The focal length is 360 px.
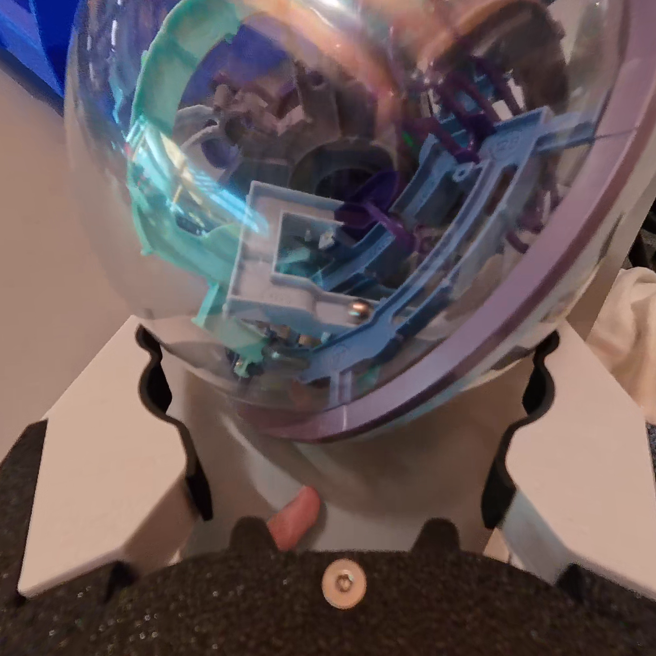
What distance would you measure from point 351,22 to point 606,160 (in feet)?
0.18

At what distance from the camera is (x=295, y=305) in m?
0.07

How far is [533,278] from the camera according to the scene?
61mm

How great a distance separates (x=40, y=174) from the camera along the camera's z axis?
0.22 metres

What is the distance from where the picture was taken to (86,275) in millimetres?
191

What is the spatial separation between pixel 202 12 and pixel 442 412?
165 millimetres

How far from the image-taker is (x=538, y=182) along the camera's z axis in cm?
6.4

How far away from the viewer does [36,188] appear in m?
0.22

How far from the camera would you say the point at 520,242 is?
0.212 ft

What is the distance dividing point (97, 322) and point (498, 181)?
0.597ft

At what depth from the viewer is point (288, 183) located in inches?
3.12

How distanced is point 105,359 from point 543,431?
0.365 ft

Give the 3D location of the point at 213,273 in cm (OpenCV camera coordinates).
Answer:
(-2.4, -1.1, 7.9)

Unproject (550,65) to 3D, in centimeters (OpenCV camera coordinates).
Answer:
(4.2, -4.9, 6.7)

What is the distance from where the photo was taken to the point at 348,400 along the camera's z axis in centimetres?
7.9

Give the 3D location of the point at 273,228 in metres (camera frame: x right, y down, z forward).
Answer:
(-0.011, -0.020, 0.074)

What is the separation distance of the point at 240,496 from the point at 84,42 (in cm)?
14.7

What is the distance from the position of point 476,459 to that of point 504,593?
12.7cm
